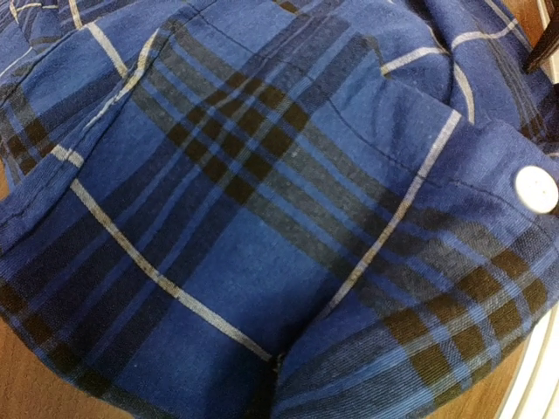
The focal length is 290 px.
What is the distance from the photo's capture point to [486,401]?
0.323ft

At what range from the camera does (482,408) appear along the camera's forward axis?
98 millimetres

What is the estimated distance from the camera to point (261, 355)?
0.095 metres
